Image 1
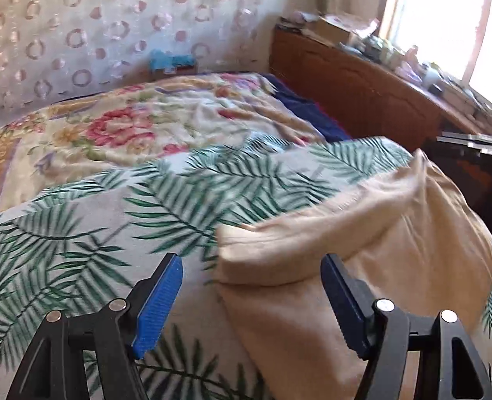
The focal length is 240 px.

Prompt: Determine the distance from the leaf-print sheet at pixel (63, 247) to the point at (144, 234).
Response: 74 mm.

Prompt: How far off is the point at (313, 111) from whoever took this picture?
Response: 1007 mm.

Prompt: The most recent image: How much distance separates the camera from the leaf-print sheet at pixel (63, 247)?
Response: 150 mm.

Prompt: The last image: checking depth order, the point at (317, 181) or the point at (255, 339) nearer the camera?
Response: The point at (255, 339).

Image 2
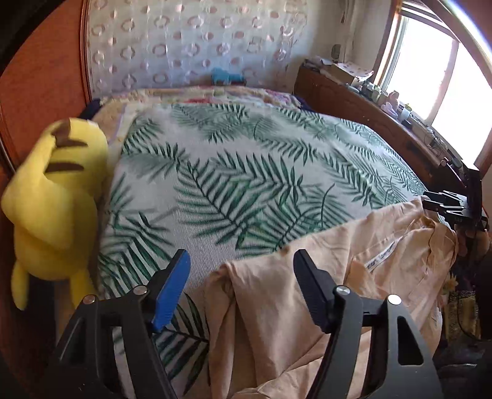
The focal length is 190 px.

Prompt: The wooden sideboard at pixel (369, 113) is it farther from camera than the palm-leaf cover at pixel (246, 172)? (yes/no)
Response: Yes.

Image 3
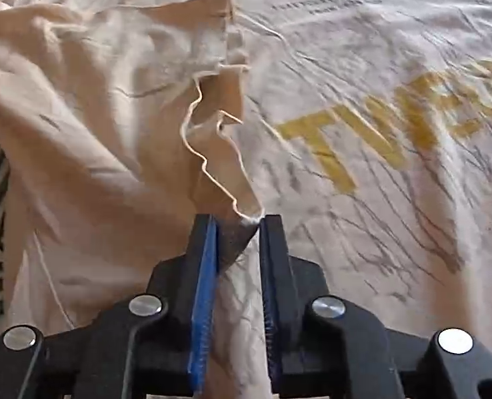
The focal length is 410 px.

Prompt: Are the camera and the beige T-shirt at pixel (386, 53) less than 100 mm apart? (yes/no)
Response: No.

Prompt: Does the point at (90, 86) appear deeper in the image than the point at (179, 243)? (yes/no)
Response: Yes.

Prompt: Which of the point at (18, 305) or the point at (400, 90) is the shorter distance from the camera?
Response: The point at (18, 305).

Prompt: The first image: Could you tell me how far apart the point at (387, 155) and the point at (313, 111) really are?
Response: 782 mm.

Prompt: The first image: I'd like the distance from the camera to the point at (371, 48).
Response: 1295 mm.

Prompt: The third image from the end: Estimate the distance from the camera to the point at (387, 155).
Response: 306 mm.

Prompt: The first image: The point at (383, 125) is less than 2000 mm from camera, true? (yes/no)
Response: Yes.

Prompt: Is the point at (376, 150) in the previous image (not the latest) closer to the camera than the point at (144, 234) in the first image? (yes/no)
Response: No.

